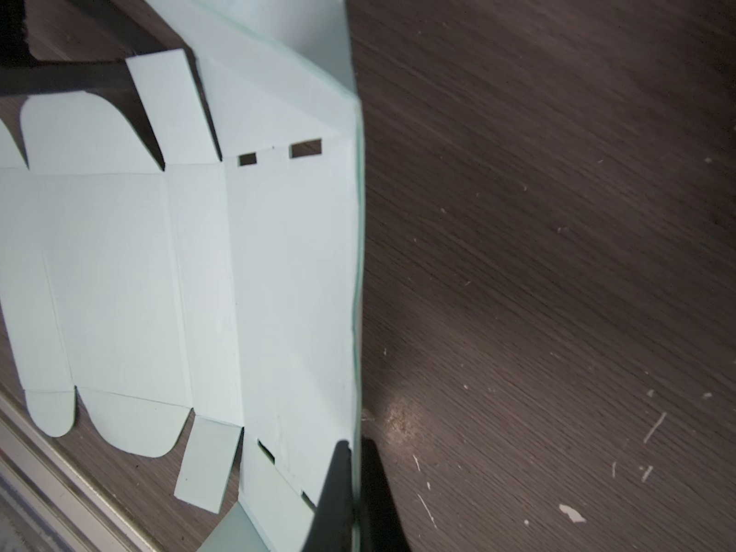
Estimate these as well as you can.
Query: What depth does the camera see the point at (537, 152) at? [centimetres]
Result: about 14.7 centimeters
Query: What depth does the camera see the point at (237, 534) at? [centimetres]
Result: about 17.4 centimeters
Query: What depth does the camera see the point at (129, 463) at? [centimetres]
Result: about 21.5 centimeters
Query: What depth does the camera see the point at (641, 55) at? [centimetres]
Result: about 13.6 centimeters
